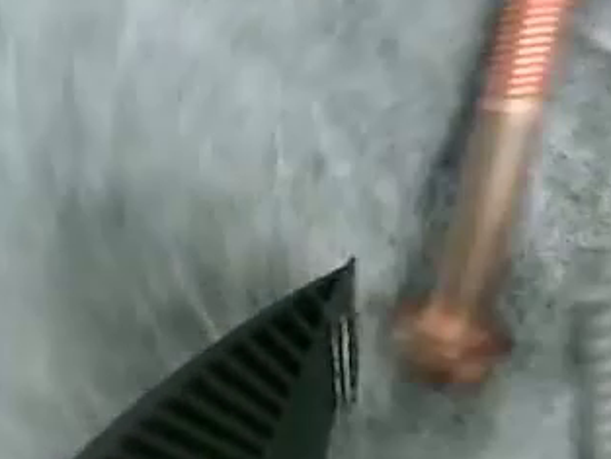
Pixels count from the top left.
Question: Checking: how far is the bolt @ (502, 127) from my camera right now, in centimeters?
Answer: 13.6

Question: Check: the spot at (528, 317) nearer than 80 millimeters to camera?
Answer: nope

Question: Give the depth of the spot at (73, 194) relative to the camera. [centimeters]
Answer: 18.0

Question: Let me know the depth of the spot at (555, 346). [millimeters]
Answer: 153

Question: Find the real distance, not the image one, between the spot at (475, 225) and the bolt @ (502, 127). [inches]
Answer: 0.7

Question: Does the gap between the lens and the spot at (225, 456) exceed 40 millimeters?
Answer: yep

